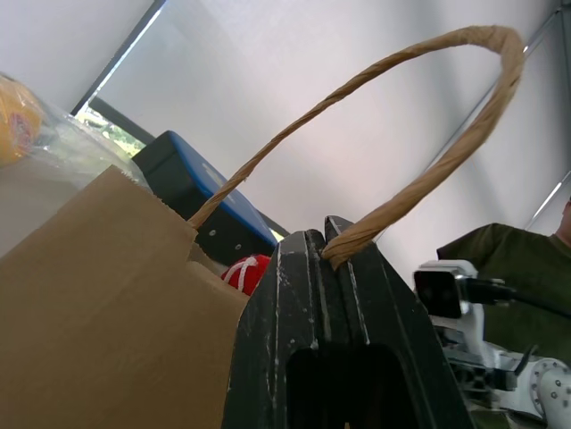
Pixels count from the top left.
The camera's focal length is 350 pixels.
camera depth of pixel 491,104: 6.5cm.
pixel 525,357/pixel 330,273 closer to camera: Pixel 330,273.
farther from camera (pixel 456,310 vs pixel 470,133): Pixel 456,310.
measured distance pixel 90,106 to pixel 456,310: 80.9cm.
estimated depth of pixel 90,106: 76.7cm.
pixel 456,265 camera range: 29.7cm.
